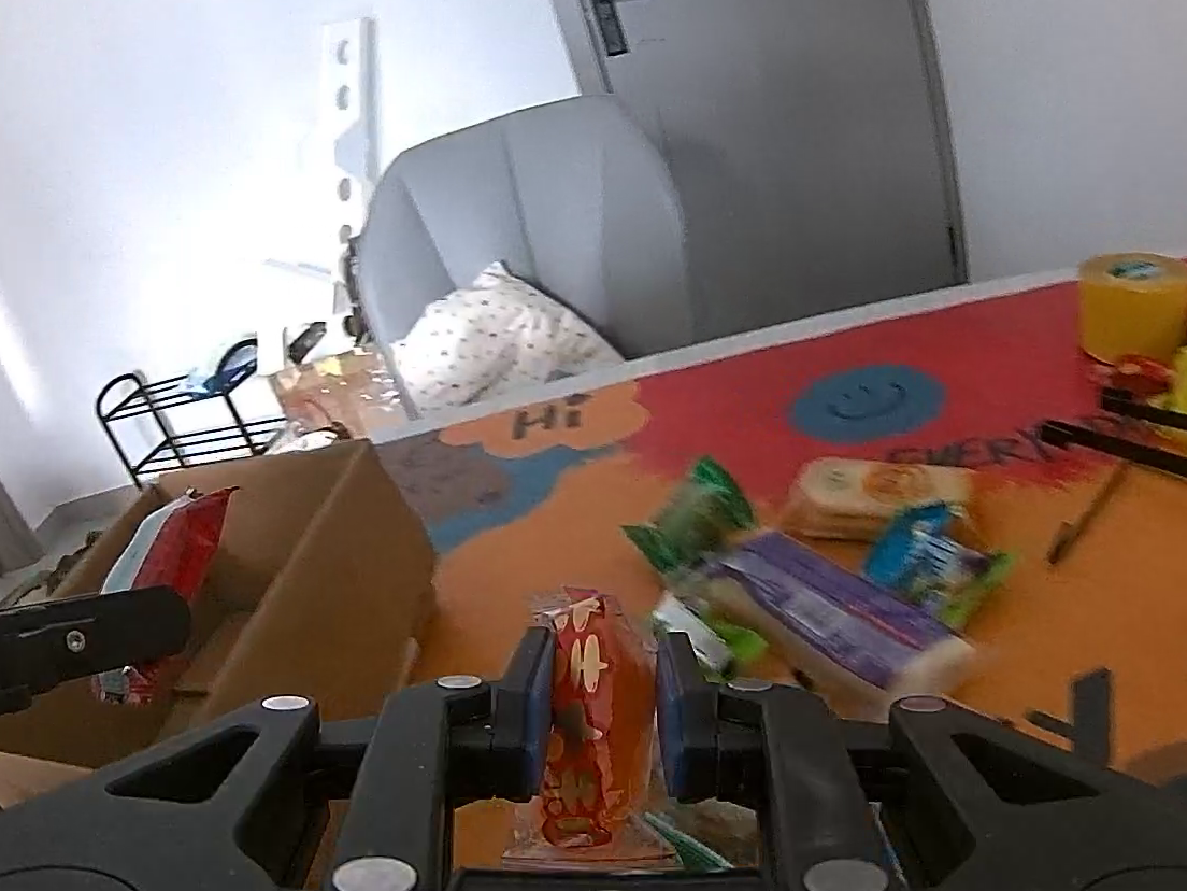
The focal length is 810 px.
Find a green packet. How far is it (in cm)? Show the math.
Location: (691, 513)
Endpoints: (648, 561), (737, 484)
Size in pixels = √((737 - 648)² + (561 - 484)²) = 118 px
True size ≈ 5.5 cm
Depth = focal length × true size / size in pixels = 810 × 5.5 / 118 = 37.8 cm
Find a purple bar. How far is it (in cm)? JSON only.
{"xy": [824, 611], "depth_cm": 29.5}
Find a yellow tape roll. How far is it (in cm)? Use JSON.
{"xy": [1132, 302], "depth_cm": 39.5}
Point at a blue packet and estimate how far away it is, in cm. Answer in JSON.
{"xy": [927, 557], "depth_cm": 30.9}
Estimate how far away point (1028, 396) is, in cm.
42.4
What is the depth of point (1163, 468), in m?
0.33
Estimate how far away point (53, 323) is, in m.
2.17
